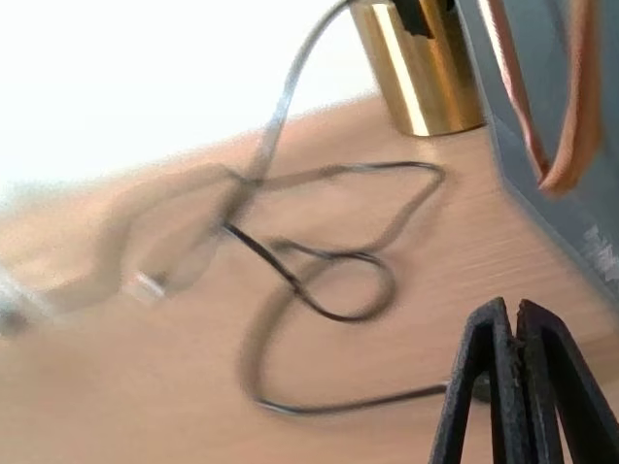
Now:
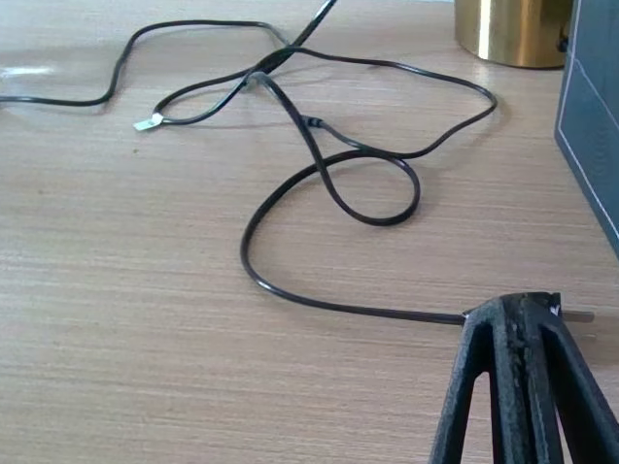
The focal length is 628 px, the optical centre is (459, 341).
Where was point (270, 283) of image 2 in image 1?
[276, 404]
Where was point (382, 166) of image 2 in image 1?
[351, 265]
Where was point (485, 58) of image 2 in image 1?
[424, 135]
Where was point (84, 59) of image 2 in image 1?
[85, 253]
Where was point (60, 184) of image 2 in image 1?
[89, 371]
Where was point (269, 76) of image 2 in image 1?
[241, 215]
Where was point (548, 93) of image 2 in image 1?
[486, 148]
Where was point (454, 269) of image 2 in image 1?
[439, 340]
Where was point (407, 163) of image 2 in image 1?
[373, 255]
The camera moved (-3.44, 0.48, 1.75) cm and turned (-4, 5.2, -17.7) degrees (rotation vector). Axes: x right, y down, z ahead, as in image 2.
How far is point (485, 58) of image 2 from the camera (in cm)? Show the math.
In image 1: (424, 135)
Lens distortion: small
Without the rotation = (424, 135) rotated by (4, -5.2, 17.7) degrees = (439, 75)
Disparity in x = 439 - 485 = -46 px
Pixels from centre = 439 - 459 = -20 px
Depth = (focal length * move right - pixels from centre * move ahead) / disparity = (628 * (-3.44) - (-20) * 1.75) / (-46) = (-2160.32 - (-35)) / (-46) = -2125.32 / (-46) = 46.2 cm
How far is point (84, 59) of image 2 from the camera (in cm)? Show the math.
In image 1: (85, 253)
Lens distortion: small
Without the rotation = (85, 253) rotated by (4, -5.2, 17.7) degrees = (52, 74)
Disparity in x = 52 - 84 = -32 px
Pixels from centre = 52 - 459 = -407 px
Depth = (focal length * move right - pixels from centre * move ahead) / disparity = (628 * (-3.44) - (-407) * 1.75) / (-32) = (-2160.32 - (-712.25)) / (-32) = -1448.07 / (-32) = 45.3 cm
